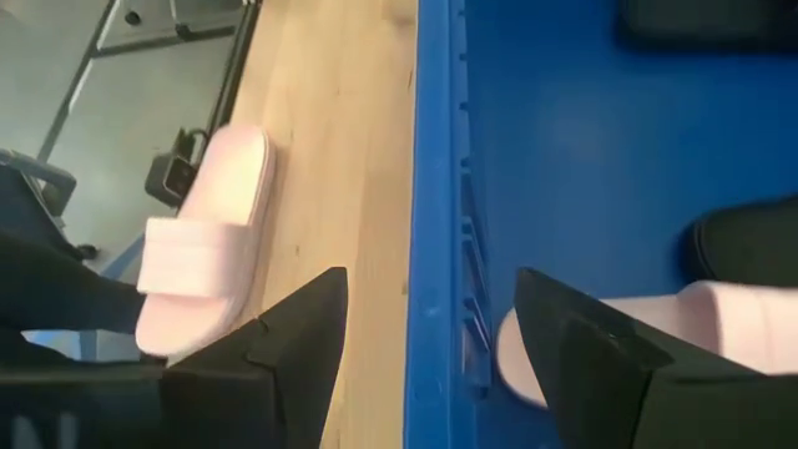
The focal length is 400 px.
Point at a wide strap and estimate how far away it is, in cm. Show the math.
Pixel: (195, 250)
Edges: (144, 254), (241, 262)
Apparent span = √((241 - 144)² + (262 - 254)²) = 97 px
True span ≈ 9.1 cm
Depth = focal length × true span / apparent span = 400 × 9.1 / 97 = 37.5 cm
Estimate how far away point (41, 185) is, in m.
0.754
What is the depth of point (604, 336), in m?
0.065
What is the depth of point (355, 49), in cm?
49.8
